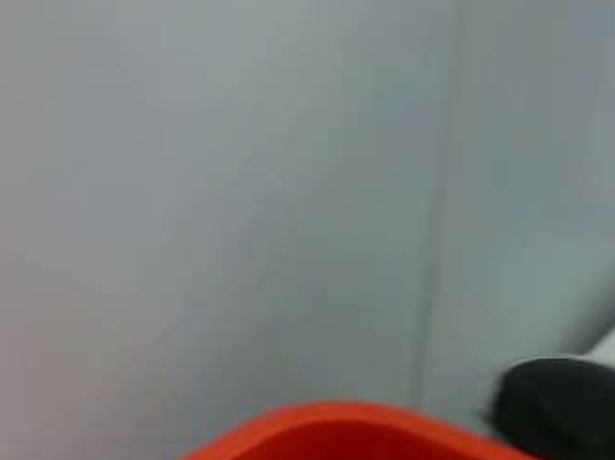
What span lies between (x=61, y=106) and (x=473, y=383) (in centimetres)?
36.6

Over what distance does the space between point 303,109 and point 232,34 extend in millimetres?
51

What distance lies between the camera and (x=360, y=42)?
0.389 meters

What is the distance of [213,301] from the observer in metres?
0.370

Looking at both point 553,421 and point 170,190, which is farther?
point 553,421

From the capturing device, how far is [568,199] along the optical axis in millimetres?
627

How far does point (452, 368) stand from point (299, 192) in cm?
20.6

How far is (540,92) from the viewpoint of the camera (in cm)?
53.7

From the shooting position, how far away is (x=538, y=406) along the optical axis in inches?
18.33

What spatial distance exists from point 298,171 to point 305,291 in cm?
5.3

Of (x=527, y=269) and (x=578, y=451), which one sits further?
(x=527, y=269)

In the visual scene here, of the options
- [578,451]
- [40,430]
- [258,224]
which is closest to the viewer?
[40,430]

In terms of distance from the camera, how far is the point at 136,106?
0.307m

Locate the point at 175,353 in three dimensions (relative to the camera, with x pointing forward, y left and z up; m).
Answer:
(0.363, 0.042, -0.040)

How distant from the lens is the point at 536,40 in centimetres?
51.1

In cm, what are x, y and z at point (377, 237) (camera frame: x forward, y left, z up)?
(44.8, -2.7, -0.3)

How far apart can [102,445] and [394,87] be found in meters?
0.166

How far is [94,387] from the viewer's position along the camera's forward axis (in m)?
0.335

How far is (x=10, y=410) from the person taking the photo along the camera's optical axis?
309mm

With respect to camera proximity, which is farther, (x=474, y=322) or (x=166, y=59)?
(x=474, y=322)

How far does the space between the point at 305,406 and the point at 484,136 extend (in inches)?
7.93

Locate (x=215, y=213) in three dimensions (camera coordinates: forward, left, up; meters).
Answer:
(0.354, 0.028, 0.005)

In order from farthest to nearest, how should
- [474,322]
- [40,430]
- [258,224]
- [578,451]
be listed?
[474,322] → [578,451] → [258,224] → [40,430]
